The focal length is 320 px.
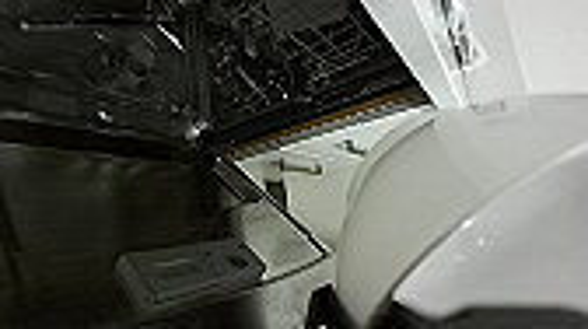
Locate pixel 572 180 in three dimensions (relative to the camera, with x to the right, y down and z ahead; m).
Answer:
(0.108, 0.006, 0.123)

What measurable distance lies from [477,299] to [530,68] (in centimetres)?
108.2

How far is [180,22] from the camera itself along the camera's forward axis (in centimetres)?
100.6

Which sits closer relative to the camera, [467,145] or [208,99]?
[467,145]

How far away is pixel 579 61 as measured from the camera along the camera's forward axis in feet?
2.960

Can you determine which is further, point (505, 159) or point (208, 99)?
point (208, 99)

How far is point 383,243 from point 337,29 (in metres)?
0.574

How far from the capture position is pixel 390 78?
0.650 m

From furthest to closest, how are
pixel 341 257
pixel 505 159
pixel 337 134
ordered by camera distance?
pixel 337 134 > pixel 341 257 > pixel 505 159

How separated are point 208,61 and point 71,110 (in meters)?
0.408

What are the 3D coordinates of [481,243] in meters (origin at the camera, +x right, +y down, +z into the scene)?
(0.092, 0.039, 0.156)

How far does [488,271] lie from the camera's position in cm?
15.5

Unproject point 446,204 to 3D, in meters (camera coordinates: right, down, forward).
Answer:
(0.050, 0.013, 0.104)

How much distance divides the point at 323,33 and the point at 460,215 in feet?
1.922

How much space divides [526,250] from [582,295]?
29mm

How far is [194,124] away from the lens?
96.1 centimetres

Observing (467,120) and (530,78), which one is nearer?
(467,120)

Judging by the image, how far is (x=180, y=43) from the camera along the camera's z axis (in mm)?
1015

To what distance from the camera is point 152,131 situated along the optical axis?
873mm

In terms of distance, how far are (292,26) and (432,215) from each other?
526mm

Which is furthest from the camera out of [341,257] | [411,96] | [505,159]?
[411,96]

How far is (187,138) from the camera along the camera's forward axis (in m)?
0.936

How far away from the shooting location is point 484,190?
0.096 meters
